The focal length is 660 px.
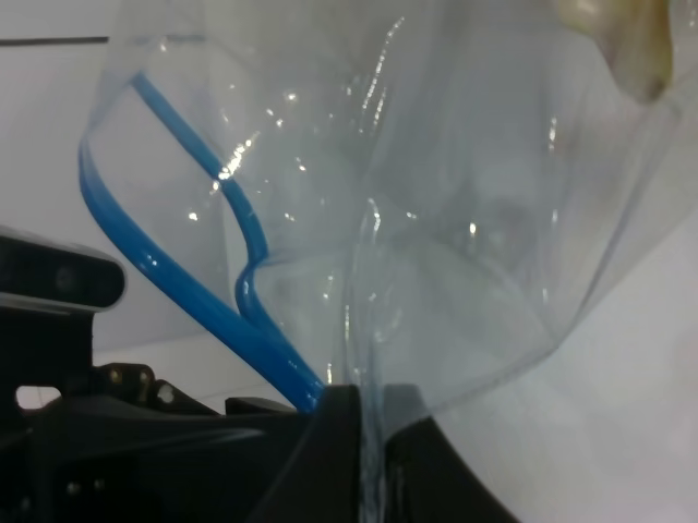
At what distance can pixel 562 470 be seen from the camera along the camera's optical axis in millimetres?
259

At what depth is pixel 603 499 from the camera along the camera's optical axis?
0.240m

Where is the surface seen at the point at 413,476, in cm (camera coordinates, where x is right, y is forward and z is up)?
(0.8, 8.8, -2.8)

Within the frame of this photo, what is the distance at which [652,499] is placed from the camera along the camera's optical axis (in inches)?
8.57

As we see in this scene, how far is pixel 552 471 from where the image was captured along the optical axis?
264 millimetres

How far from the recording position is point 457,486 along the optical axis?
0.086m

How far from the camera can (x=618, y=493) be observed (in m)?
0.232

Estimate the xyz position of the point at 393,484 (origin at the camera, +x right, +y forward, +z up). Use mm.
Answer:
(6, 95, -32)

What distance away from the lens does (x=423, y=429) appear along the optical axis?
99 millimetres

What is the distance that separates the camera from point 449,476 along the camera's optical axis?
0.288 ft

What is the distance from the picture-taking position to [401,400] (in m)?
0.110
